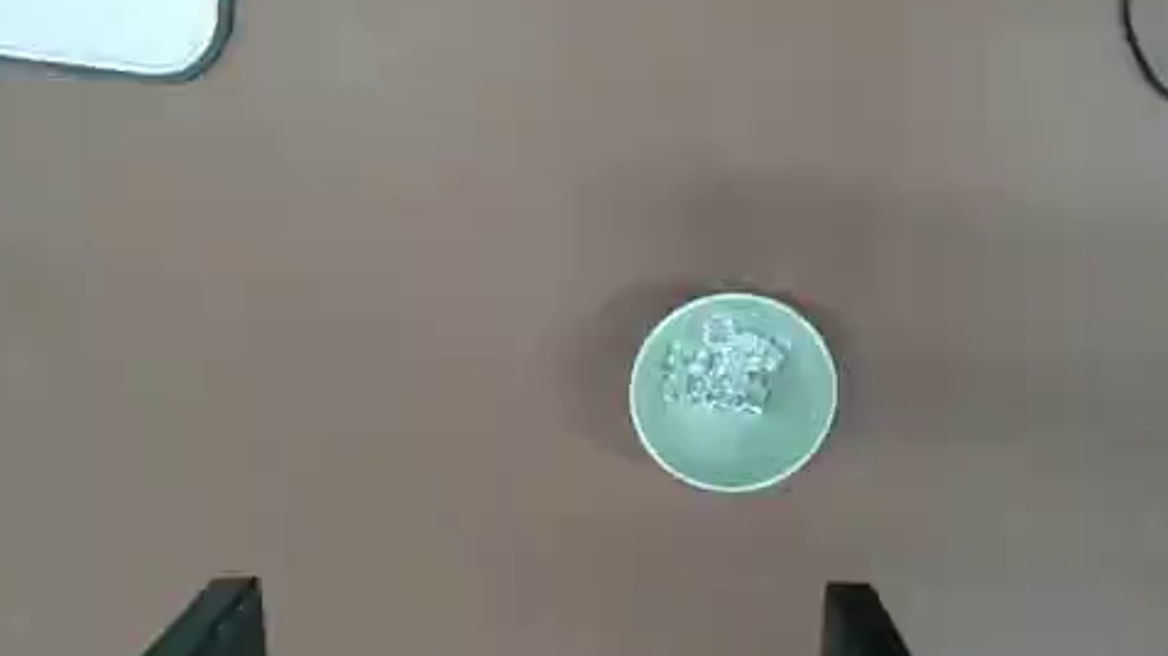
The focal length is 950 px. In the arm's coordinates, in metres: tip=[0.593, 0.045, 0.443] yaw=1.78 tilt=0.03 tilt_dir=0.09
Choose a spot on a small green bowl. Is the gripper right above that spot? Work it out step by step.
Small green bowl: at (711, 449)
Going straight down, the gripper lands at: (600, 258)
Error right in the picture ≈ 0.067 m
Error up in the picture ≈ -0.116 m
Picture right, in the arm's axes = (cos(yaw), sin(yaw)) = (cos(1.78), sin(1.78)) = (-0.208, 0.978)
Picture up, in the arm's axes = (-sin(yaw), cos(yaw)) = (-0.978, -0.208)
Move = error right × picture right + error up × picture up = 0.067 × (-0.208, 0.978) + (-0.116) × (-0.978, -0.208) = (0.100, 0.090) m
New position = tip + move = (0.593, 0.045) + (0.100, 0.090) = (0.693, 0.135) m
Length of the move = √(0.100² + 0.090²) = 0.135 m
Lined up (within 0.02 m)? 0.135 ≥ 0.02, so no
